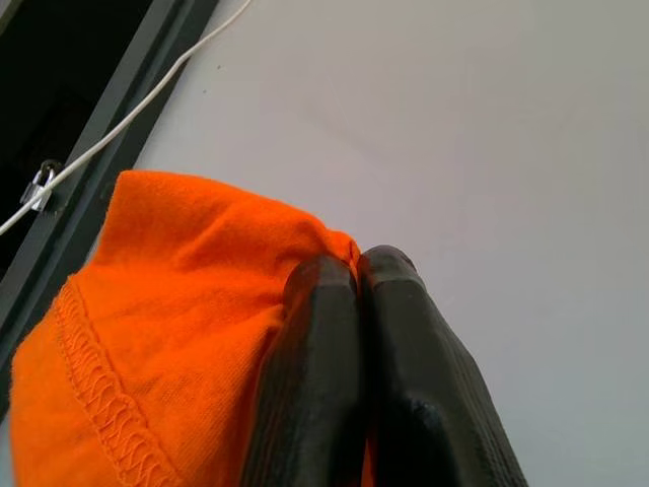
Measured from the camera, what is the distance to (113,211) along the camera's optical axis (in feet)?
0.40

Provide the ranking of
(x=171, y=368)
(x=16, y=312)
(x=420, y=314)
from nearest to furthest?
(x=420, y=314), (x=171, y=368), (x=16, y=312)

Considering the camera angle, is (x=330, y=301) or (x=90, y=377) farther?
(x=90, y=377)

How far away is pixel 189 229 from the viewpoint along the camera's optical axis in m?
0.11

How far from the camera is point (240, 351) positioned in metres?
0.08

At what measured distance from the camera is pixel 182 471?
75 millimetres

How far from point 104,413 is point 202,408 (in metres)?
0.03

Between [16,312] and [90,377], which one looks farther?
[16,312]

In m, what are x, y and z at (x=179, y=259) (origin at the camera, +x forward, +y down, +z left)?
(0.112, 0.006, 0.039)

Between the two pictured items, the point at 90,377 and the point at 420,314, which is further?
the point at 90,377

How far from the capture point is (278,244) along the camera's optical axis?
0.10 m

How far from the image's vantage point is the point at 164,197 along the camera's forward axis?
109 millimetres

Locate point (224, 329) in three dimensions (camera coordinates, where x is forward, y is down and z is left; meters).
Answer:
(0.094, 0.021, 0.023)

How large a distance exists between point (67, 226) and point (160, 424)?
0.71 meters

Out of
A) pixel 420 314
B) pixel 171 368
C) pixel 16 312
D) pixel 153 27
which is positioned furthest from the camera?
pixel 153 27

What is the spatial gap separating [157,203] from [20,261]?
70.0cm

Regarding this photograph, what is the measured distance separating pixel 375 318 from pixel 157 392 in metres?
0.05

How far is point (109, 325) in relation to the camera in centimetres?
10.5

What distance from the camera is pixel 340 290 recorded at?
0.07 m

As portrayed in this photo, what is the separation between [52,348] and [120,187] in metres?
0.05

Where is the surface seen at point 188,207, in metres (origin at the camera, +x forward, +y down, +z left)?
(0.107, -0.008, 0.035)

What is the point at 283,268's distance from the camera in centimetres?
10.2
